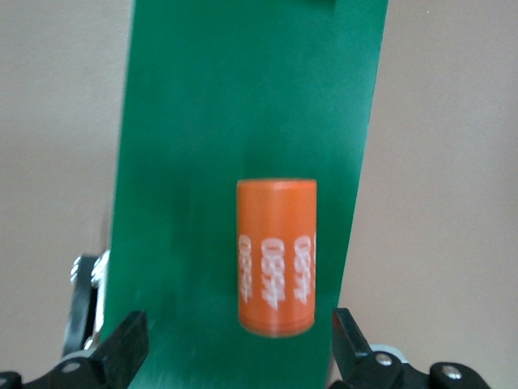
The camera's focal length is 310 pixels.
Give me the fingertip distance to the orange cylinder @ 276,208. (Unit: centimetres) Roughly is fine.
6
